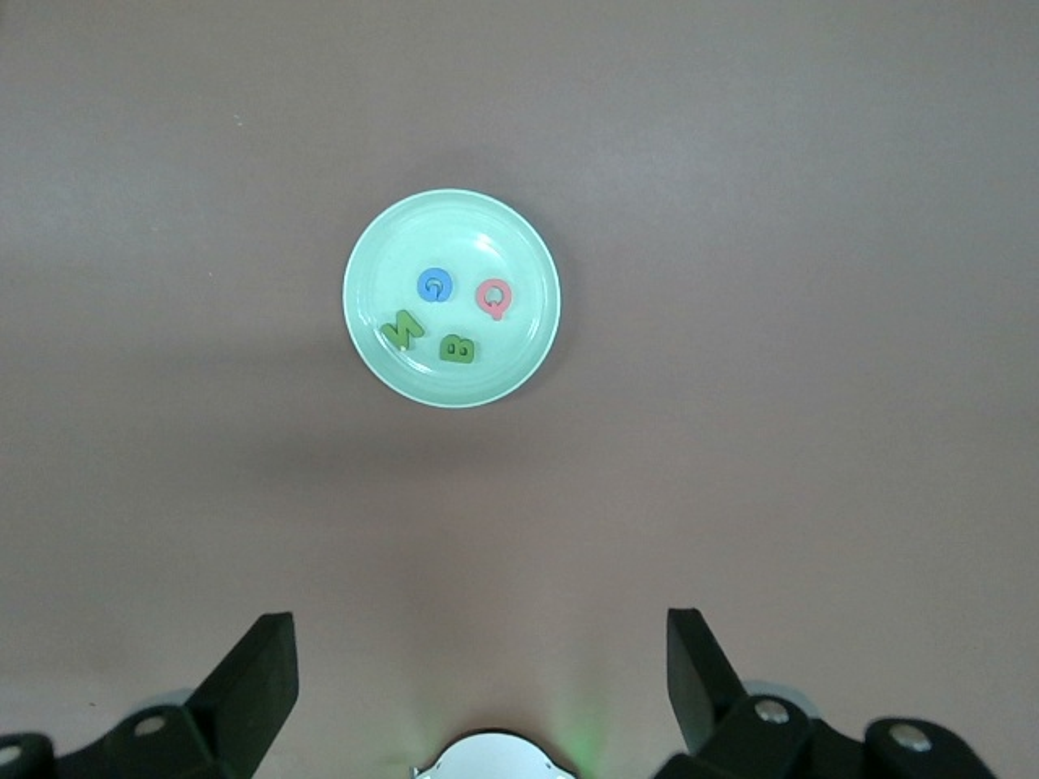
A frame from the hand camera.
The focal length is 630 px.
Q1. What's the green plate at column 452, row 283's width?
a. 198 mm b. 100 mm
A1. a

